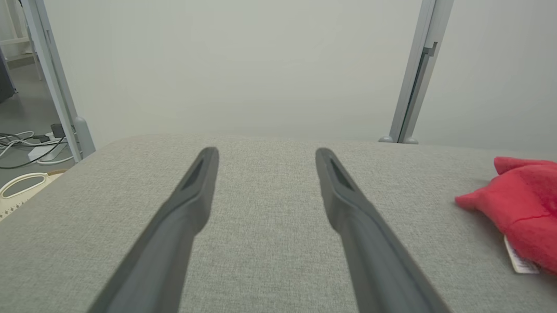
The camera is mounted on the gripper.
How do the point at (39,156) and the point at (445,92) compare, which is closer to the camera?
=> The point at (445,92).
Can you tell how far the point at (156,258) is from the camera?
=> Around 6.2 centimeters.
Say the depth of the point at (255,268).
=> Around 22.2 centimeters.
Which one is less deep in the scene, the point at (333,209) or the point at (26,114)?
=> The point at (333,209).
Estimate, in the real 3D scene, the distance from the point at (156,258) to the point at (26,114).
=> Around 193.5 centimeters.
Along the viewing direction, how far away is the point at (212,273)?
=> Around 21.8 centimeters.
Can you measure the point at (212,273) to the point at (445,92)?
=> Around 70.8 centimeters.
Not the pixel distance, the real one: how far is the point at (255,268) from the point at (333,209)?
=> Around 16.3 centimeters.
